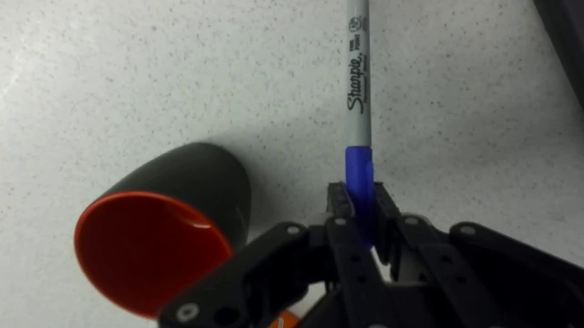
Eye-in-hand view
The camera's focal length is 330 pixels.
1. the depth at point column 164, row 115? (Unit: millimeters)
About 234 mm.
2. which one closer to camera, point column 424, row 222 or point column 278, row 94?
Point column 424, row 222.
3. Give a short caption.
A black gripper holds a Sharpie marker by its blue end beside a dark cup with a red interior.
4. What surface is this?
A light, speckled tabletop
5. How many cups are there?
There is one cup.
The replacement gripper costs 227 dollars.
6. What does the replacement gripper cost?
It costs 227 dollars.
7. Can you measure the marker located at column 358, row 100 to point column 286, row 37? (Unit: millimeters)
About 74 mm.
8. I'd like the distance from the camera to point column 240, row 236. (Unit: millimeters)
About 187 mm.
